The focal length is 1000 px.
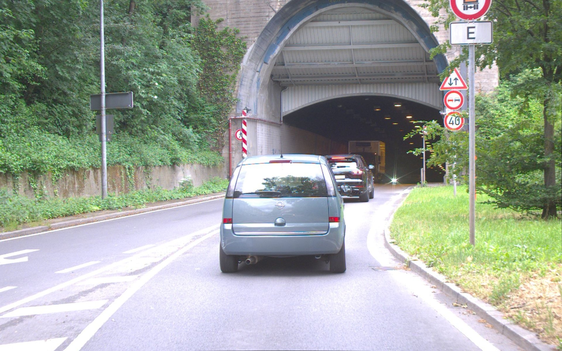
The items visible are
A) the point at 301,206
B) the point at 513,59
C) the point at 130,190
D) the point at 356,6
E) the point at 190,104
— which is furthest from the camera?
the point at 356,6

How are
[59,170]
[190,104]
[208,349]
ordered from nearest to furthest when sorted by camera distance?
[208,349], [59,170], [190,104]

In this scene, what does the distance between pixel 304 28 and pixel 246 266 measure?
4151cm

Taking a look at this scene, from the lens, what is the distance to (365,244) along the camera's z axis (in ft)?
58.9

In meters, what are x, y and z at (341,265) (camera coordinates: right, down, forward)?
(0.79, 1.17, 12.64)

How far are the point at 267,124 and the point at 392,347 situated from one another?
4632 cm

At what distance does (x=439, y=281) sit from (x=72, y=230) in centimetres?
1199

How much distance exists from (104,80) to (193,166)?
822 centimetres

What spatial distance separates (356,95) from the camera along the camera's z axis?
60.0 m

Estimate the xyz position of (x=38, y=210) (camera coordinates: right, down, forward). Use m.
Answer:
(-5.71, 0.91, 23.77)

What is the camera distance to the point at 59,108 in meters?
32.1

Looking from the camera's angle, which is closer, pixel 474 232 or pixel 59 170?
pixel 474 232

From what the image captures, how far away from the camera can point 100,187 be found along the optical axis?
103 ft

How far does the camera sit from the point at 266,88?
2123 inches

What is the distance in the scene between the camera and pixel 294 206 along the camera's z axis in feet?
40.6

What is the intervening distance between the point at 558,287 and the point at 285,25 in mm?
43392

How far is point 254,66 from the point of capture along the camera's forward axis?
51.7 m

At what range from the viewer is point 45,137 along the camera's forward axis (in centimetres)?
2798

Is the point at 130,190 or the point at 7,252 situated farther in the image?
the point at 130,190

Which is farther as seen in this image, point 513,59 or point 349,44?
point 349,44

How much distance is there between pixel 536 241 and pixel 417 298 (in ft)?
12.9

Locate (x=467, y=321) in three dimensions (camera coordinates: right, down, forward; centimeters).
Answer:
(178, 141, 949)

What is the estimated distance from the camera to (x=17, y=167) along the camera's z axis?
25173mm
